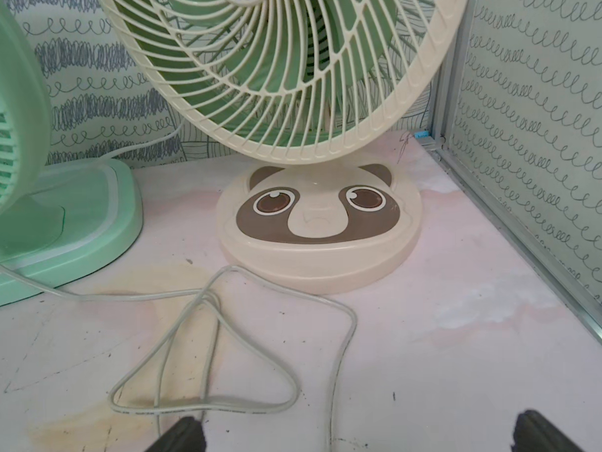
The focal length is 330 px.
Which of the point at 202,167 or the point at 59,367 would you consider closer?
the point at 59,367

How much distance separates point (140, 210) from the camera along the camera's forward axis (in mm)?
396

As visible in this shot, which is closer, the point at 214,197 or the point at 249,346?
the point at 249,346

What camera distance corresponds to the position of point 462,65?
0.464 meters

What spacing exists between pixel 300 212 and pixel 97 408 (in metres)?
0.204

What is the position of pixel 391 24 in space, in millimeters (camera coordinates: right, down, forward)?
(52, -105, 186)

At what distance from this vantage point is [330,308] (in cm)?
27.8

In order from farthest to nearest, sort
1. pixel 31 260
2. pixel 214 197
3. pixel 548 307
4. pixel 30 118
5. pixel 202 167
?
1. pixel 202 167
2. pixel 214 197
3. pixel 31 260
4. pixel 548 307
5. pixel 30 118

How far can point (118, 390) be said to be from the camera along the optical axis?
0.250 m

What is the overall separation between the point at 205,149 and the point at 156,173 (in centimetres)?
7.2

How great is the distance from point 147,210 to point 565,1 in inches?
18.79

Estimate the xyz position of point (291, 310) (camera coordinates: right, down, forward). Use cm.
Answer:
(-0.6, 6.6, 28.2)

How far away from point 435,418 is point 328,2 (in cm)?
25.3

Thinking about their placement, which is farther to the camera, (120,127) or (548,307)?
(120,127)

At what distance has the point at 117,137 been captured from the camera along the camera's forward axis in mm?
485

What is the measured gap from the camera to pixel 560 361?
0.713 ft

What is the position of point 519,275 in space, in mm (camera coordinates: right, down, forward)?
(205, 43, 282)

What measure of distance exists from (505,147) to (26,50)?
449mm

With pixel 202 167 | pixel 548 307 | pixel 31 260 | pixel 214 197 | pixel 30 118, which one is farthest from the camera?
pixel 202 167

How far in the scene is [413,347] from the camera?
24.1 centimetres

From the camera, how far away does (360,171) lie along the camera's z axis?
14.86 inches

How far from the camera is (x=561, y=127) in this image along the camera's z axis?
1.020 feet

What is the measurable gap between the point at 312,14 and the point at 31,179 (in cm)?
19.9
